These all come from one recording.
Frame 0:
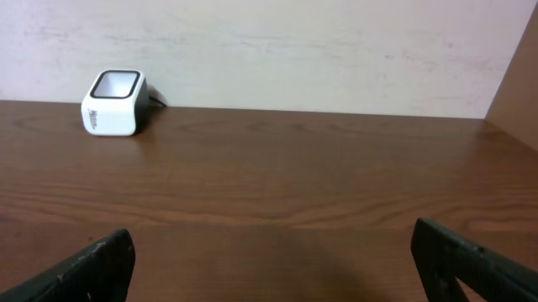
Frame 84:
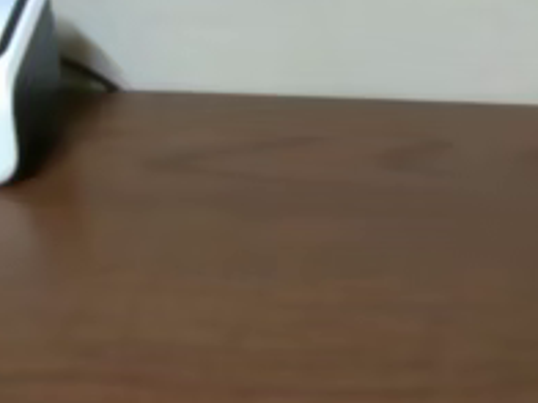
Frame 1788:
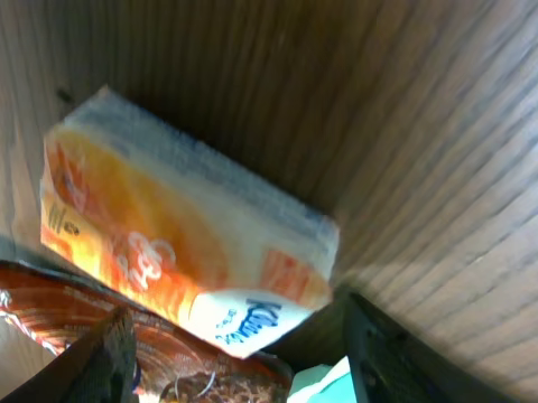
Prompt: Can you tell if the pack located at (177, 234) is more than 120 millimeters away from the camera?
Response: No

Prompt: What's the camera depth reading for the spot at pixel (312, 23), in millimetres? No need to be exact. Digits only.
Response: 69

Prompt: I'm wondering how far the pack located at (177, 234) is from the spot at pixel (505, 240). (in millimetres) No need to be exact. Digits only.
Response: 72

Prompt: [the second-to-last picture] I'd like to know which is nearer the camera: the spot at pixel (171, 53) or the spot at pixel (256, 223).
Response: spot at pixel (256, 223)

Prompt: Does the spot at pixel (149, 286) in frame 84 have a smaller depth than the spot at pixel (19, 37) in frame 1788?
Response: No

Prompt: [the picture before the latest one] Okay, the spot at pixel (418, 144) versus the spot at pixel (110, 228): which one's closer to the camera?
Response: spot at pixel (110, 228)

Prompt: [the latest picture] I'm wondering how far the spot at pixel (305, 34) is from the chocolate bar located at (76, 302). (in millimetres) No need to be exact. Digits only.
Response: 152

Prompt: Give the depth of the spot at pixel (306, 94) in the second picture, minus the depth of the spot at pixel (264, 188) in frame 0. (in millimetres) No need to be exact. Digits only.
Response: 237

